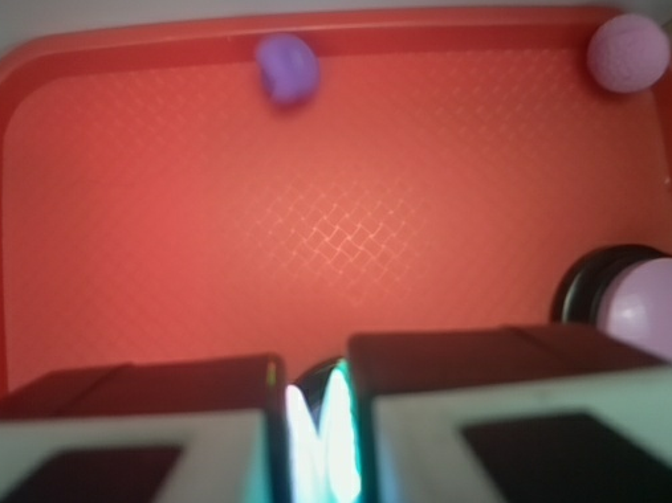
Question: For my lab report, what is the width of the purple duck at (285, 68), in cm? Format: JSON
Answer: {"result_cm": 3.0}

Question: Quick one: depth of the purple duck at (285, 68), in cm? Format: JSON
Answer: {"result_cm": 21.9}

